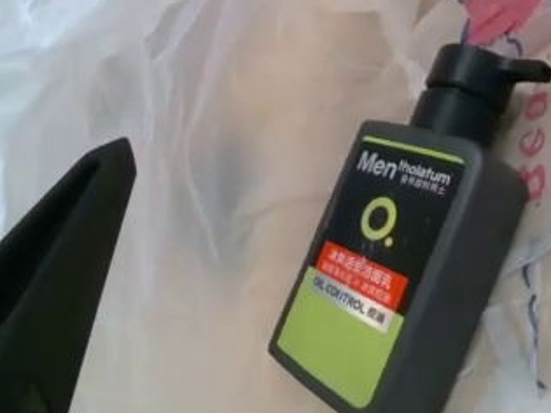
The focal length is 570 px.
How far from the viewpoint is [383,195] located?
0.21 metres

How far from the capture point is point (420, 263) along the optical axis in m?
0.19

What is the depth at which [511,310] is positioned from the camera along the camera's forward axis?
19.7 centimetres

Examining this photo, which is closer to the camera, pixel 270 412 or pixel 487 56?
pixel 487 56

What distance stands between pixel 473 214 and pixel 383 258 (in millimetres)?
35

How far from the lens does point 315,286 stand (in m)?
0.22

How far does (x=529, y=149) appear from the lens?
207 millimetres

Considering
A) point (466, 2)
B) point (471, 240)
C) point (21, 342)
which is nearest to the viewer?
point (21, 342)

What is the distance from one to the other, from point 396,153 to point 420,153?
1.1cm

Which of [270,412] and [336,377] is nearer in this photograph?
[336,377]

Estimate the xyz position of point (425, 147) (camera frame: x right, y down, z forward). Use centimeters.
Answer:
(5.4, -2.1, 20.0)

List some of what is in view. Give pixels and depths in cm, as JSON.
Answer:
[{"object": "pump bottle", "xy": [399, 284], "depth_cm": 19.2}]

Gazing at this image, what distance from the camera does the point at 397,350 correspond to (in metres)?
0.19

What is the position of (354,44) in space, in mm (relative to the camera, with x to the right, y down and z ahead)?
(37, -76, 264)

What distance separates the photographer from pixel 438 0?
0.26 m

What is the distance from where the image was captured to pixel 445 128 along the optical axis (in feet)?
0.67

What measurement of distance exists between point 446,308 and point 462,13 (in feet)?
0.44
